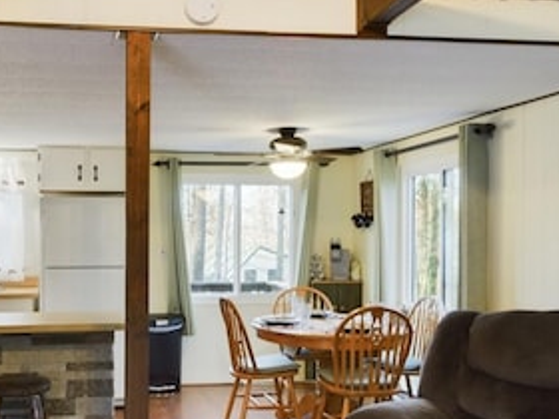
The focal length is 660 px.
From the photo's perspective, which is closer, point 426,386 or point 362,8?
point 362,8

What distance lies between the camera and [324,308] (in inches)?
217

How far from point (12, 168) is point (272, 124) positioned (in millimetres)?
2474

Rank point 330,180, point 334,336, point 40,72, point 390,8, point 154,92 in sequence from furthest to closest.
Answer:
point 330,180, point 334,336, point 154,92, point 40,72, point 390,8

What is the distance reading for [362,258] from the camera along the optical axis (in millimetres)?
6111

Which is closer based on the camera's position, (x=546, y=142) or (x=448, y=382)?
(x=448, y=382)

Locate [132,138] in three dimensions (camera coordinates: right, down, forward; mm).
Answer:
(-551, -264, 2389)

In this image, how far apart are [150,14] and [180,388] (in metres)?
4.03

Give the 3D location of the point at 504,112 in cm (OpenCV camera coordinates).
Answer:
(131, -58, 426)

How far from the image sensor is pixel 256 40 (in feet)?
8.46

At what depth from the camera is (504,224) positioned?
4.21 m

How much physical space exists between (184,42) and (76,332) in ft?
5.80

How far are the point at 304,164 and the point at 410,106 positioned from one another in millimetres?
984

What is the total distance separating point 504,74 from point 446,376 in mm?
1433

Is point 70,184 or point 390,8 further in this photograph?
point 70,184

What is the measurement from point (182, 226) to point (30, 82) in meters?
2.82

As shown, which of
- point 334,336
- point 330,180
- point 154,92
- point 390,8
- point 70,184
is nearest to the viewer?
point 390,8

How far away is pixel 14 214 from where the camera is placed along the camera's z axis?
5.51 meters

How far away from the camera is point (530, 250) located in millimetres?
4000

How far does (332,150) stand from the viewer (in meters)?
6.23

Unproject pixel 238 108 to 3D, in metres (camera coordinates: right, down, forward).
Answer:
(-0.26, -0.60, 3.92)

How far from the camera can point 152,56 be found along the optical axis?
2.72 m

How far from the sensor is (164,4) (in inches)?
93.3
